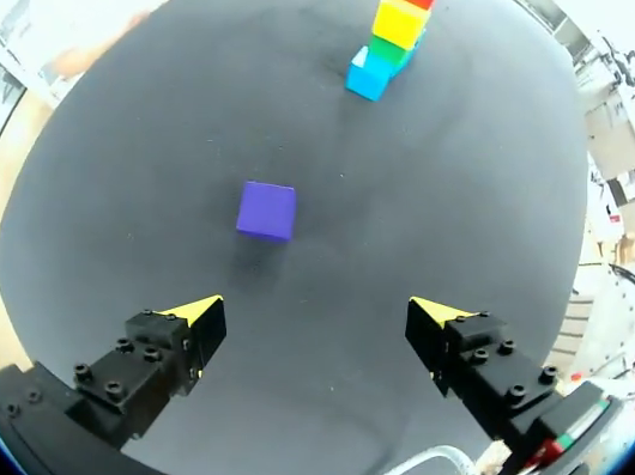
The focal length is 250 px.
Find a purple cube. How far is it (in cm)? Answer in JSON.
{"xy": [265, 212], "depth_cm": 14.2}
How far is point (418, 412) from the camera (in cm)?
14.0
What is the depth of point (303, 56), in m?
0.206
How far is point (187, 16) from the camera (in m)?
0.216
